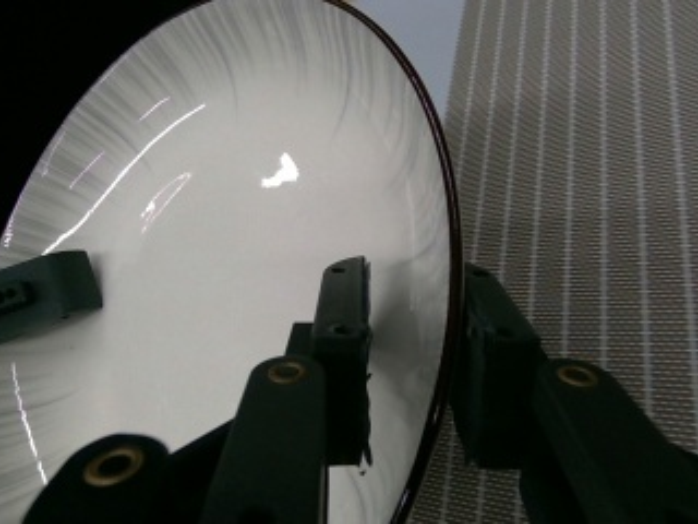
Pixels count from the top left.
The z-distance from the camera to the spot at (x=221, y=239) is 16.0 cm.
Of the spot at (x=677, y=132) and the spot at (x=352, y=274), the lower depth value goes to the spot at (x=352, y=274).
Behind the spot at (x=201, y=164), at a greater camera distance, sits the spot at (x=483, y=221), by 4.4 cm.
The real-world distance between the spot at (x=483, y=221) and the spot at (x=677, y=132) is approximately 8.0 cm.
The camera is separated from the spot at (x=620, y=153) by 18.8 cm.
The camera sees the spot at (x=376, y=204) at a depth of 10.9 cm.
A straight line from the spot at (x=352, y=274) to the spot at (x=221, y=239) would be 8.1 cm long.
